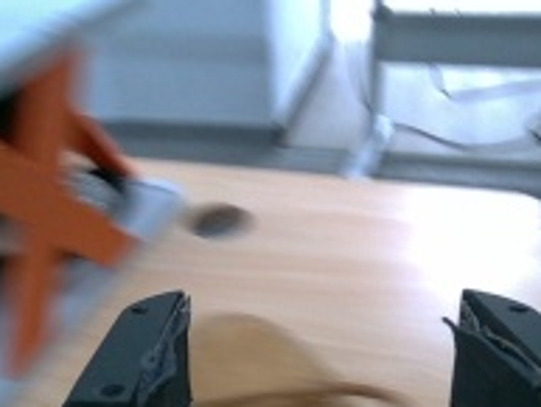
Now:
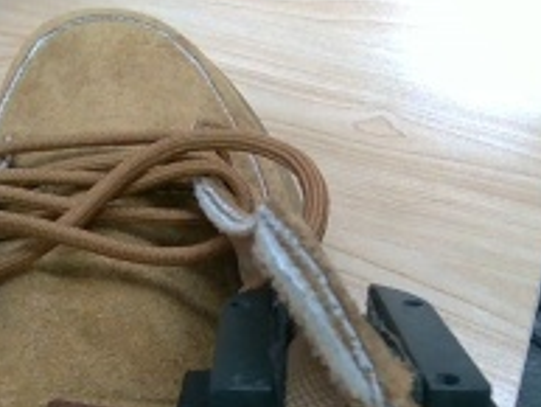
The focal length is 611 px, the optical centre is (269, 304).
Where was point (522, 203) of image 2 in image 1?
out of view
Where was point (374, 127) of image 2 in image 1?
[410, 376]
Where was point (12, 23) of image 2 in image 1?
hidden
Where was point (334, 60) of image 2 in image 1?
[371, 330]
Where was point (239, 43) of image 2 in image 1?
[299, 323]
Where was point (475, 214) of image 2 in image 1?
out of view
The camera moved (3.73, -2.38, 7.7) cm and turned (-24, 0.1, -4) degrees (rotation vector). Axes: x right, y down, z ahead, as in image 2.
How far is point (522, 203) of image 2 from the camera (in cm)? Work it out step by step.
Match in image 1: out of view, so can't triangulate
Depth ≈ 24.6 cm
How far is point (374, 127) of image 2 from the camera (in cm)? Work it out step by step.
Match in image 1: (410, 376)
Lens distortion: small
Without the rotation = (410, 376) rotated by (24, -0.1, 4) degrees = (418, 125)
Shift in x = 418 − 374 = 44 px
Pixels from centre = 418 − 269 = 149 px
Depth = (focal length × move right − pixels from centre × move ahead) ÷ shift = (611 × 3.73 − 149 × 7.7) ÷ 44 = (2279.03 − 1147.3) ÷ 44 = 1131.73 ÷ 44 = 25.7 cm
